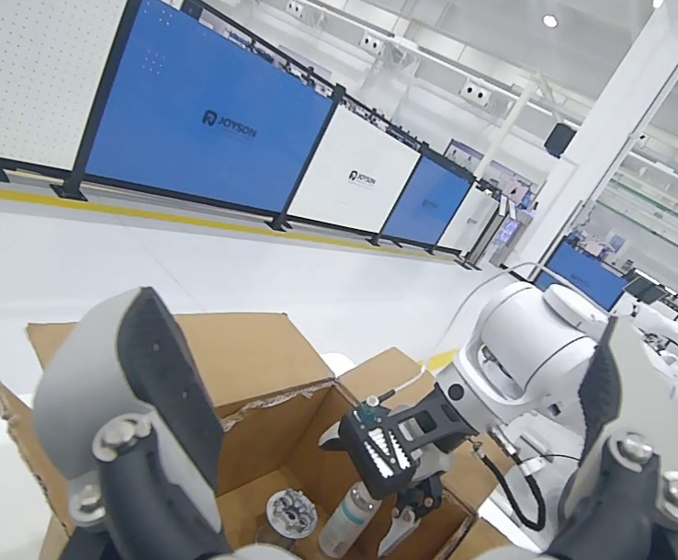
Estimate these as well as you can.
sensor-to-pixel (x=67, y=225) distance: 7.1 feet
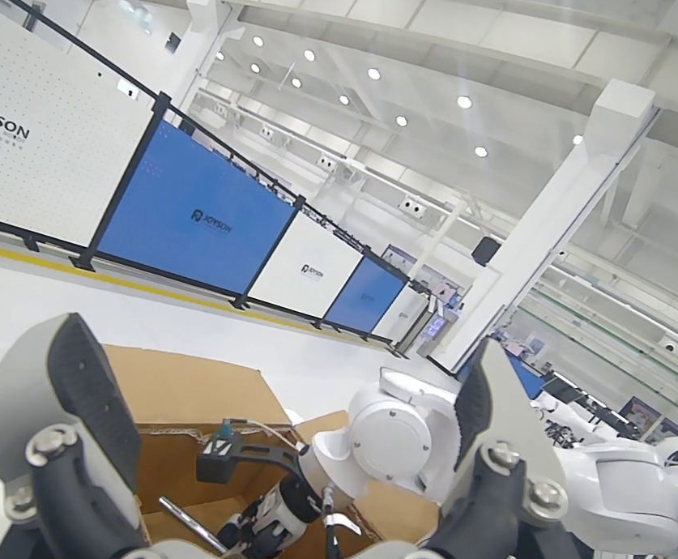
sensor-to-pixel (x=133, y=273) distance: 9.1 feet
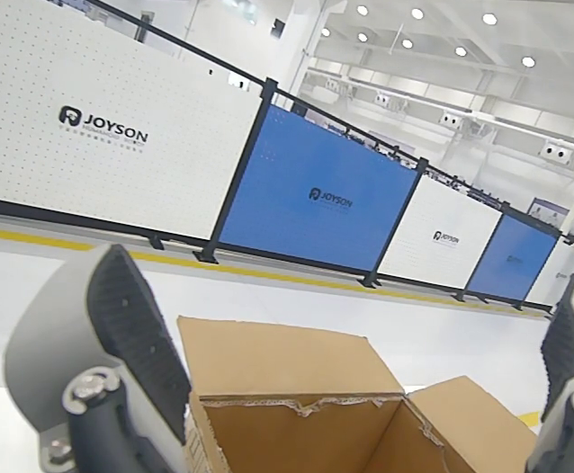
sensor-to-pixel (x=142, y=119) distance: 7.8 feet
